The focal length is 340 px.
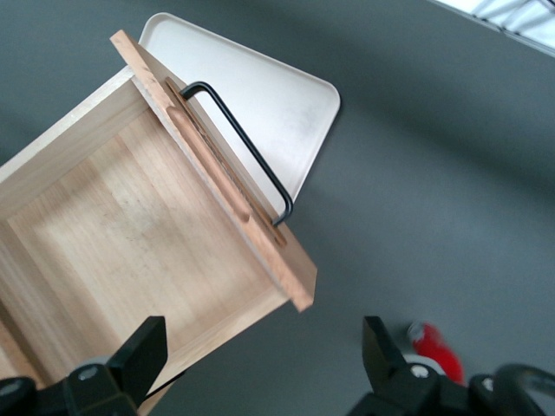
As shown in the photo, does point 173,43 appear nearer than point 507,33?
No

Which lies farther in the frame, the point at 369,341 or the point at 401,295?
the point at 401,295

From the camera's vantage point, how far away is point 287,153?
582 millimetres

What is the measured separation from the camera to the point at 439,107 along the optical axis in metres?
0.542

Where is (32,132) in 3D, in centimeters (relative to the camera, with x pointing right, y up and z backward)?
(-49.1, 15.0, -65.1)

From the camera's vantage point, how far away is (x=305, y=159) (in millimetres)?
578

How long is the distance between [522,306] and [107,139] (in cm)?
67.0

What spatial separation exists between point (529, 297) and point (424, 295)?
165 mm

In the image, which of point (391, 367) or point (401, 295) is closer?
point (391, 367)

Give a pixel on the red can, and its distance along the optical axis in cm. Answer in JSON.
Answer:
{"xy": [438, 347], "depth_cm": 47.9}

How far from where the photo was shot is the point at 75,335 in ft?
1.236

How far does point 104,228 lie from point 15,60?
1.618 ft

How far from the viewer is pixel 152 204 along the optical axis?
0.403 m

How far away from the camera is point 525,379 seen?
0.321 ft

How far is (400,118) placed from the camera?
0.552 meters

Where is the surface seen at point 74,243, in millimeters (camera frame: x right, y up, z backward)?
(-259, -44, -412)

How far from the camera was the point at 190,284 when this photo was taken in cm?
40.2

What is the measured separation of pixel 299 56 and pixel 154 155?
12.47 inches
